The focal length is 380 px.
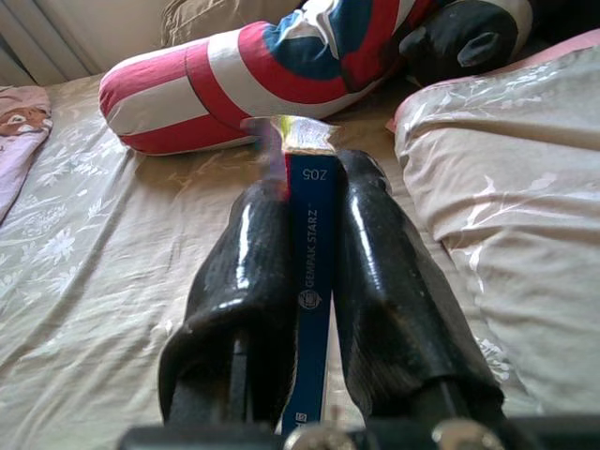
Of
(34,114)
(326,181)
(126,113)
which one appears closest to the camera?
(326,181)

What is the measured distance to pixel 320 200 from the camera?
82 millimetres

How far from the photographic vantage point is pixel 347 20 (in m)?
0.644

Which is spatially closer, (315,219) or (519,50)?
(315,219)

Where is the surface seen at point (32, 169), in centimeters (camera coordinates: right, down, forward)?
(-65.9, -13.1, 93.8)

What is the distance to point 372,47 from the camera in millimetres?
662

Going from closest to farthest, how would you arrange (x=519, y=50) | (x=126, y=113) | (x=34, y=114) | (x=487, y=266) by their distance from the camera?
(x=487, y=266)
(x=519, y=50)
(x=126, y=113)
(x=34, y=114)

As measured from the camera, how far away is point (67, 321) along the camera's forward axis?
555 mm

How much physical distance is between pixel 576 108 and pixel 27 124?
125.0cm

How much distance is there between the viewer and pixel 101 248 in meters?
0.659

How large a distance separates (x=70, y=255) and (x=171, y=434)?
727mm

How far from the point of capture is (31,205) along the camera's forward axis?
2.687ft

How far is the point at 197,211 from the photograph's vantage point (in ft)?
2.211

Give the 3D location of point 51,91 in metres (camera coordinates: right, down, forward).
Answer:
(-0.856, -0.456, 1.312)

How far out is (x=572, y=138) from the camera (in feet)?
1.351

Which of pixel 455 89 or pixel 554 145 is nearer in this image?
pixel 554 145

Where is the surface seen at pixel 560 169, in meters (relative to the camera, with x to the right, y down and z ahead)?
(0.280, -0.055, 0.391)

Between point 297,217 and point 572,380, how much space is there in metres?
0.315

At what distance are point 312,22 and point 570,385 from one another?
0.635m

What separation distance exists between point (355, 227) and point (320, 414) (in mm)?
63

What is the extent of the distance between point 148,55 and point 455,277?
69.2 cm

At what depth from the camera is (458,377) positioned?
6.3cm
